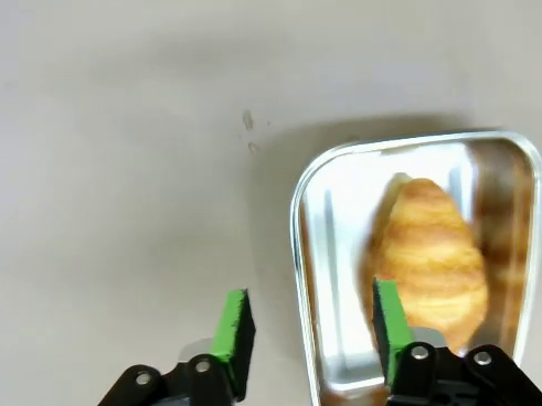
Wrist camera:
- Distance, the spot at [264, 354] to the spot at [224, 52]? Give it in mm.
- Roughly 182 mm in a straight line.
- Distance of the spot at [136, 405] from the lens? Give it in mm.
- Roughly 88 mm from the viewpoint.
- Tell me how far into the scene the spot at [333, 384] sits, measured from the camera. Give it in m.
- Maybe 0.249 m.
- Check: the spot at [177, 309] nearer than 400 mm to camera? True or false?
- true
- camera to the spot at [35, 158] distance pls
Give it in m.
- Roughly 0.204 m from the viewpoint.
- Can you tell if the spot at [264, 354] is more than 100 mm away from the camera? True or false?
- true
